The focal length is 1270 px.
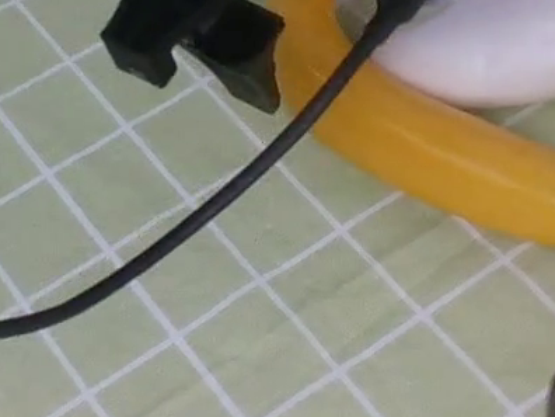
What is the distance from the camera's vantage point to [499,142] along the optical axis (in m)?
0.492

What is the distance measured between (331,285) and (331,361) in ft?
0.106

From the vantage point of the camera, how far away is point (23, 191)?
520 millimetres

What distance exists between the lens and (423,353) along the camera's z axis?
18.67 inches

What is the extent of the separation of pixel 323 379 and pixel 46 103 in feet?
0.579

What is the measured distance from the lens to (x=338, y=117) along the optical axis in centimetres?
50.7

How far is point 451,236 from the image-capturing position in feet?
1.650

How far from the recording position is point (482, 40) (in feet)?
1.651

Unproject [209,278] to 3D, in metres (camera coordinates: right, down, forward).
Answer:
(-0.026, 0.027, 0.495)

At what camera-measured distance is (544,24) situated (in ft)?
1.652

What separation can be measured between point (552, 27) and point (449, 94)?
46 millimetres

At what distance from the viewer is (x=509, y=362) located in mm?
472

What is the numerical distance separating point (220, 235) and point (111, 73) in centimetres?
10.0

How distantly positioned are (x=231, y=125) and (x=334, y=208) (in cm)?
5.9

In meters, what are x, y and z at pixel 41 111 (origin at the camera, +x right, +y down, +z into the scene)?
(-0.102, -0.042, 0.545)

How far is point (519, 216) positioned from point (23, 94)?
0.217 m

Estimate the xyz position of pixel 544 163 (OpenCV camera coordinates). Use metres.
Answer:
(0.099, -0.017, 0.489)

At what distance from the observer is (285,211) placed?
0.511 meters
